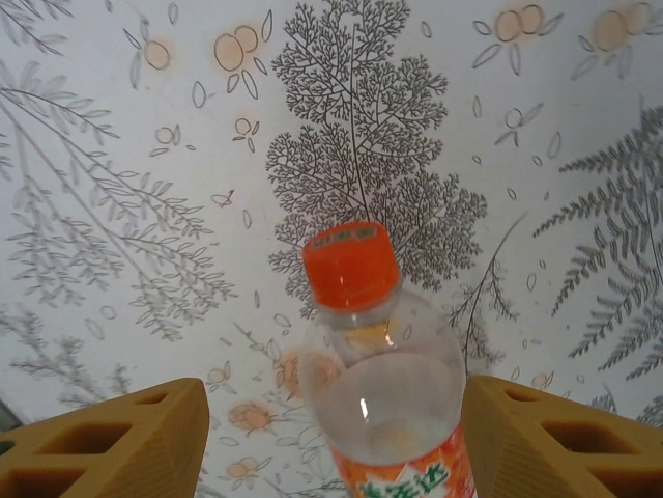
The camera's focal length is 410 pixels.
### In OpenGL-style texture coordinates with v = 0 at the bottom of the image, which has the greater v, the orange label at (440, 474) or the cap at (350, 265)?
the cap

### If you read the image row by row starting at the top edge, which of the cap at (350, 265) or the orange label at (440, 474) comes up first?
the cap

